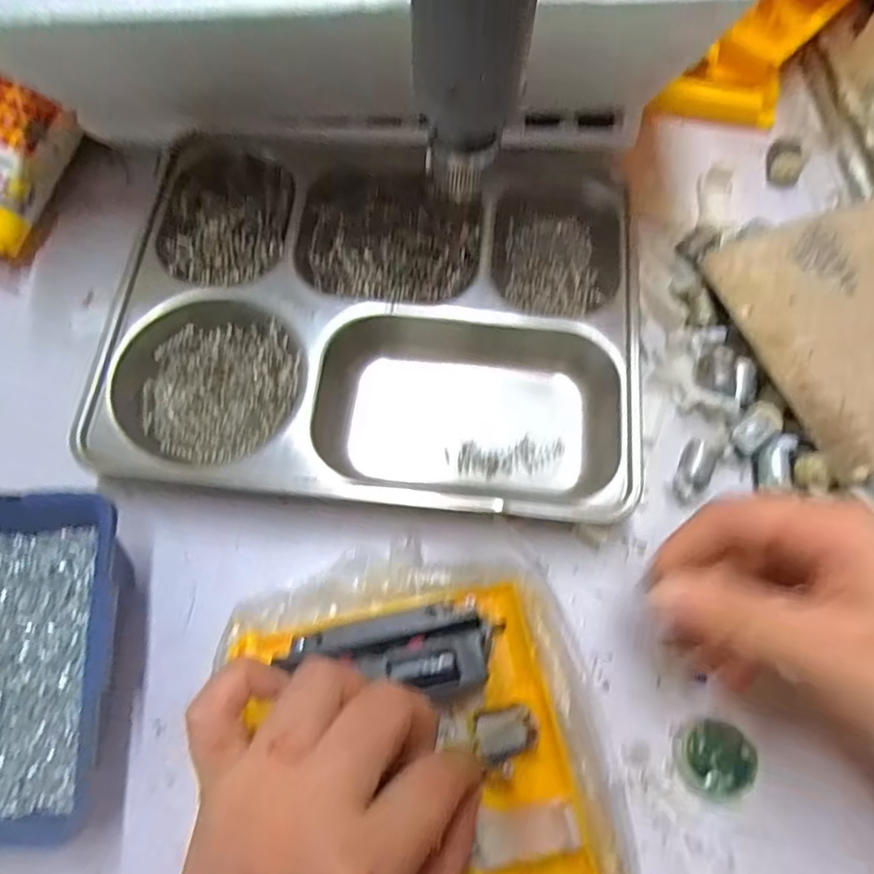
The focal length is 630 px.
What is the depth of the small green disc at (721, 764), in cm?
29.5
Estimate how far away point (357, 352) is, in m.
0.338
